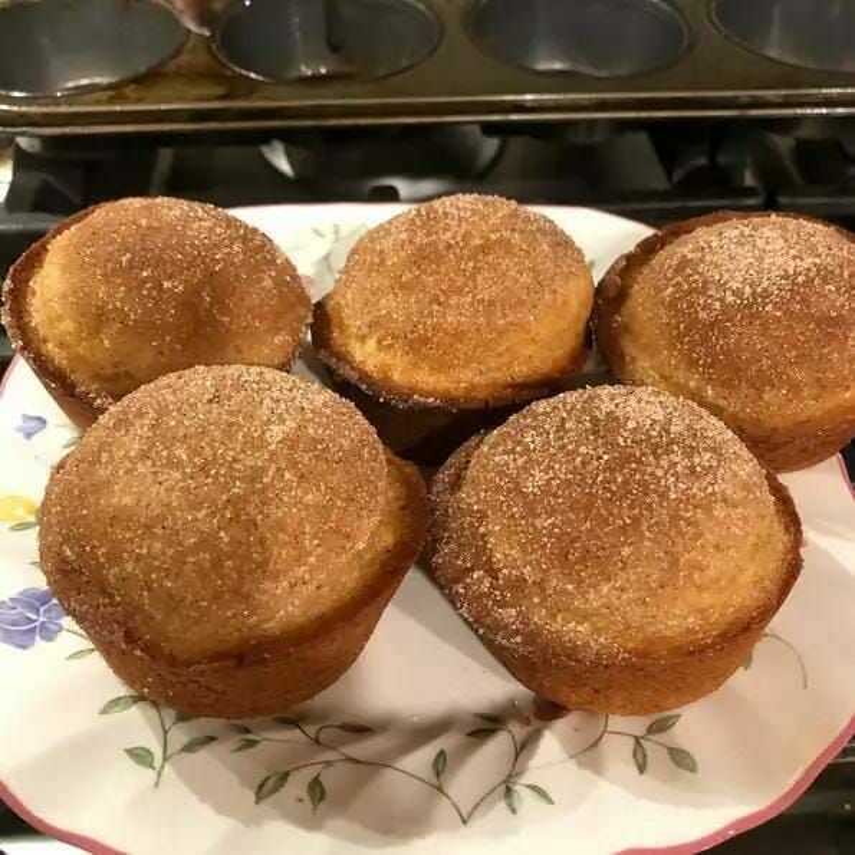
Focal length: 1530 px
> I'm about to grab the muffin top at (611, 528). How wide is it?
7.2 cm
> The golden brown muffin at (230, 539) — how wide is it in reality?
7.4 cm
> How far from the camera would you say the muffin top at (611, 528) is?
29.5 cm
